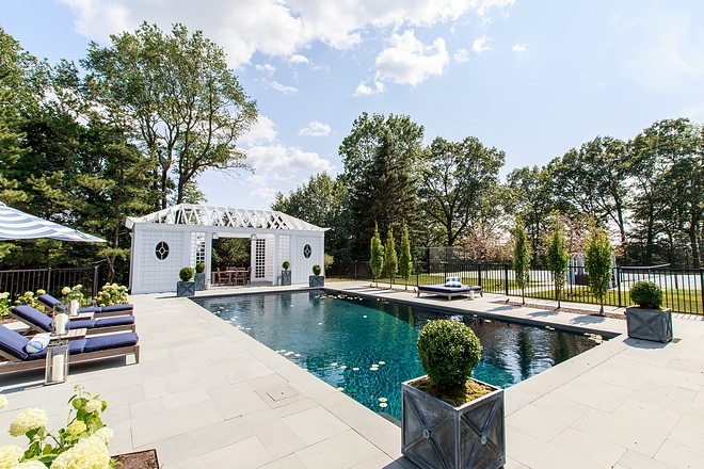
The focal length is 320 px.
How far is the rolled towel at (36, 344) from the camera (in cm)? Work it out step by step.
Edge pixels: (27, 353), (49, 333)
Physical size ≈ 38.7 cm
Apparent size = sqrt((49 - 27)^2 + (353 - 333)^2) = 30 px
Distance from the camera = focal length * physical size / apparent size = 320 * 38.7 / 30 = 412.8 cm
